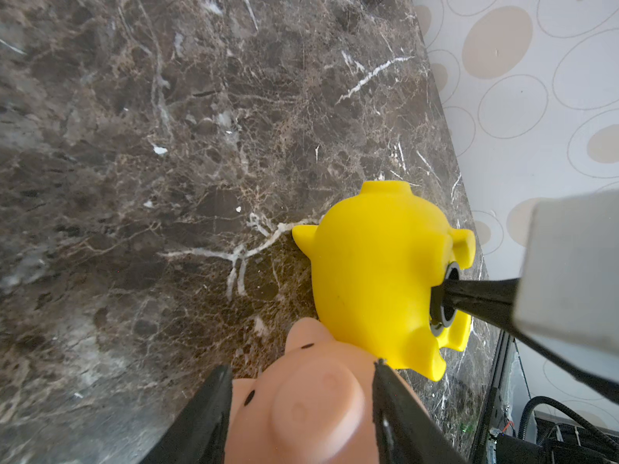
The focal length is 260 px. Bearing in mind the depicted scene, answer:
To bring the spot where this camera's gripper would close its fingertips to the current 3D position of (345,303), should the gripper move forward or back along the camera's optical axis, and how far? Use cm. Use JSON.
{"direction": "forward", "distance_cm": 6.1}

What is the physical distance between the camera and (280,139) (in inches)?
8.46

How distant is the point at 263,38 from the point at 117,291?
0.691ft

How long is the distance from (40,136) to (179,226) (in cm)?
7.0

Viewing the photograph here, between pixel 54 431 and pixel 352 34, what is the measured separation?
0.406 m

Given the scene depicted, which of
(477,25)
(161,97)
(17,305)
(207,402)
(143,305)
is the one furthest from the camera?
(477,25)

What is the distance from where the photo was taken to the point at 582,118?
456 millimetres

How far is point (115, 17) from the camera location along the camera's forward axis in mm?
142

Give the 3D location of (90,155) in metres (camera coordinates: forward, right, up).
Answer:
(0.126, -0.109, 0.036)

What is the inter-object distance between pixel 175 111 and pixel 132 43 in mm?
39

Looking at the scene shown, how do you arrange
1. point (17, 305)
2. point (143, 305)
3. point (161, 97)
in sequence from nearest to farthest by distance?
1. point (17, 305)
2. point (143, 305)
3. point (161, 97)

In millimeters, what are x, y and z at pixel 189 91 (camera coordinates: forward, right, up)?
(167, -78, 85)

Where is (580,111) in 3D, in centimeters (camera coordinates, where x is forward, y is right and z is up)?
(45.5, 45.8, 19.2)

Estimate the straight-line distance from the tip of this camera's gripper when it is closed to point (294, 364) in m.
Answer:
0.028

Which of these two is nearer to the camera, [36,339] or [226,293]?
[36,339]

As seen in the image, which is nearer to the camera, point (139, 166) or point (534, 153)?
point (139, 166)

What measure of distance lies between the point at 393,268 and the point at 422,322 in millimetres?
32

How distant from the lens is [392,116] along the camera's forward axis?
0.363m

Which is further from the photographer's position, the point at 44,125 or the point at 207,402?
the point at 44,125

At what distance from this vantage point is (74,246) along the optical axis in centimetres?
11.7

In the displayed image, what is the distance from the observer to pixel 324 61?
0.272 metres

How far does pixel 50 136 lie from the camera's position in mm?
117

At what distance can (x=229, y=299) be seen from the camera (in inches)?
6.50

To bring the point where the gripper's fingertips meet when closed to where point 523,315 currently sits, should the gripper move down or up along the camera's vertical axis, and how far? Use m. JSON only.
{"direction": "up", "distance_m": 0.034}

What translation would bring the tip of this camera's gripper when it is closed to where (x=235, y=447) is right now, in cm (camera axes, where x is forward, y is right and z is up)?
(1.0, -2.7, -3.3)

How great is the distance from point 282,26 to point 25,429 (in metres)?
0.298

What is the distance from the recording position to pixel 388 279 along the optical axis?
14.2cm
